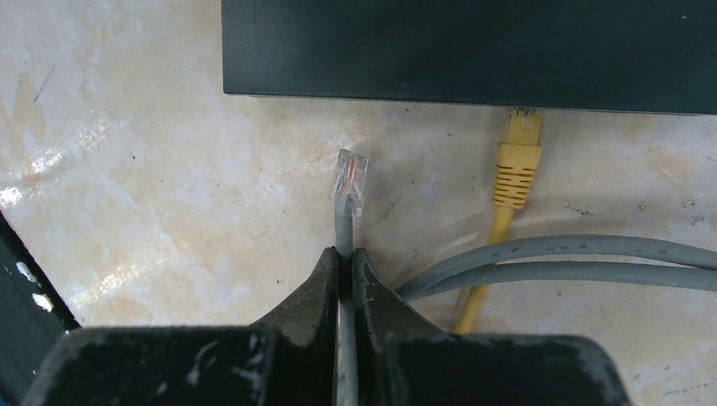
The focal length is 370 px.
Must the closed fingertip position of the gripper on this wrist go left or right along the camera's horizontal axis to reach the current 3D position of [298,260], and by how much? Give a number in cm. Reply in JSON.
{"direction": "left", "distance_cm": 2.2}

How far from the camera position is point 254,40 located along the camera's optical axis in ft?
0.38

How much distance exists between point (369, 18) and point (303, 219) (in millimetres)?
80

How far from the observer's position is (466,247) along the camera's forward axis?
14.5cm

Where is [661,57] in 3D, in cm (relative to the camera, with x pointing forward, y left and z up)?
(10.0, -8.4, 4.1)

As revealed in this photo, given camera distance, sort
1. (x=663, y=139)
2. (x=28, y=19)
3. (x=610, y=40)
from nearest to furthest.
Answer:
(x=610, y=40) < (x=663, y=139) < (x=28, y=19)

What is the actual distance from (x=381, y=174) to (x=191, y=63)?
0.290 feet

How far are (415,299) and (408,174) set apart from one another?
0.05 m

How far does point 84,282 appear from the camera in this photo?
0.18 meters

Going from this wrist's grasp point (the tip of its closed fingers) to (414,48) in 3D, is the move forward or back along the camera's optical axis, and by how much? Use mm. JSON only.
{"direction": "back", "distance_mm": 40}

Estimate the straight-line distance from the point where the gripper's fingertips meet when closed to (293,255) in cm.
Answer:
2.5

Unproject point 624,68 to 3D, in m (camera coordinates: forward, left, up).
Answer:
(0.102, -0.075, 0.039)

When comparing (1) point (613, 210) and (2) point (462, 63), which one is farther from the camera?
(1) point (613, 210)

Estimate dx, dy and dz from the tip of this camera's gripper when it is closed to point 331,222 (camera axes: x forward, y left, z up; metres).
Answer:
(0.002, 0.007, 0.013)

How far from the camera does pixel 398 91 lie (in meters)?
0.11

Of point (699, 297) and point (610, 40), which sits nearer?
point (610, 40)

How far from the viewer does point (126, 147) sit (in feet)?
0.52

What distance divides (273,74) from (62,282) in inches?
6.12

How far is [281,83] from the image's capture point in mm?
117

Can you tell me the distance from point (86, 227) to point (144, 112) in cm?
6.3

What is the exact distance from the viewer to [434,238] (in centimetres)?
14.6

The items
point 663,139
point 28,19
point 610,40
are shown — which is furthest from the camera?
point 28,19

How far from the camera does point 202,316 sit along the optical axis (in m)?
0.17

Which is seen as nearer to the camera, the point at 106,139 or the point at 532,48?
the point at 532,48

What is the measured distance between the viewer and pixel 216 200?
0.513 feet

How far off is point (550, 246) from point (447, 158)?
0.157ft

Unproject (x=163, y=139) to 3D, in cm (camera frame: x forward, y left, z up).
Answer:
(15.4, 8.3, 2.8)
